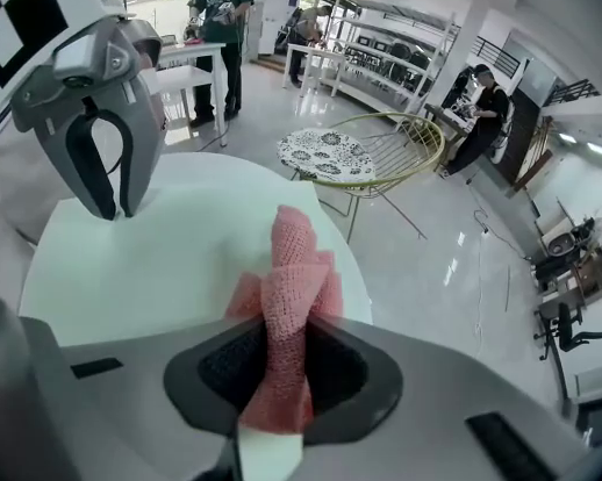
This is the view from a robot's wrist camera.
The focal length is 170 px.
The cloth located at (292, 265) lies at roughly 0.10m from the camera.
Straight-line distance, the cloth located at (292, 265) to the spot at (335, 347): 0.05m.
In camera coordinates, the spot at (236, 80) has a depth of 1.31m.
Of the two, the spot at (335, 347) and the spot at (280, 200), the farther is the spot at (280, 200).
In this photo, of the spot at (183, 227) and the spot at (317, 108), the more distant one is the spot at (317, 108).
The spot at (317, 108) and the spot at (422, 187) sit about 1.68m from each other.
